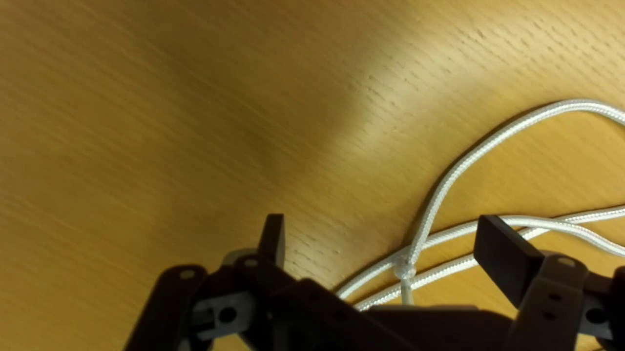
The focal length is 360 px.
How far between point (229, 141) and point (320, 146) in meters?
0.049

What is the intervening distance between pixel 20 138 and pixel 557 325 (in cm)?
23.7

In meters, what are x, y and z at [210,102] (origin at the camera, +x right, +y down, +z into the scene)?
(-0.054, -0.039, 0.187)

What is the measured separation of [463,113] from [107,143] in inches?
7.51

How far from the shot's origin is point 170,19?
179mm

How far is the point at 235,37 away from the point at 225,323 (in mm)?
137

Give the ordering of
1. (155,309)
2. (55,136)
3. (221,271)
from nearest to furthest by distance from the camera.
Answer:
(155,309), (221,271), (55,136)

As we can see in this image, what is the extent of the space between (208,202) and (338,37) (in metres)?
0.112

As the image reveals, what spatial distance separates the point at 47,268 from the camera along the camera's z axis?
198 mm

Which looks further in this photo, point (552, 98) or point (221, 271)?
point (552, 98)

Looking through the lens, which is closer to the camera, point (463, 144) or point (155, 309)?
point (155, 309)

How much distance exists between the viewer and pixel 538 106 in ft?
0.650

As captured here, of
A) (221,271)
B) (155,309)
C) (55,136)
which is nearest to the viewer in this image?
(155,309)

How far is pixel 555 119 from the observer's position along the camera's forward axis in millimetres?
200

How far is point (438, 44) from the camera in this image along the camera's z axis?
189mm

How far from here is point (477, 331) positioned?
8.8 cm

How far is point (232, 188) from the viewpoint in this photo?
7.73 inches

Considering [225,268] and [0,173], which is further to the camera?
[0,173]

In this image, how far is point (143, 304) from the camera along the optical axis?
0.206m

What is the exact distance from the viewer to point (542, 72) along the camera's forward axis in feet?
0.638

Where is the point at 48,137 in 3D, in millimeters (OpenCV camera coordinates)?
(-137, -21, 185)

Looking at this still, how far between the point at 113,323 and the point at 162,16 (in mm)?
172

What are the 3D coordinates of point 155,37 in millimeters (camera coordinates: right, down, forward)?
(-80, -70, 180)
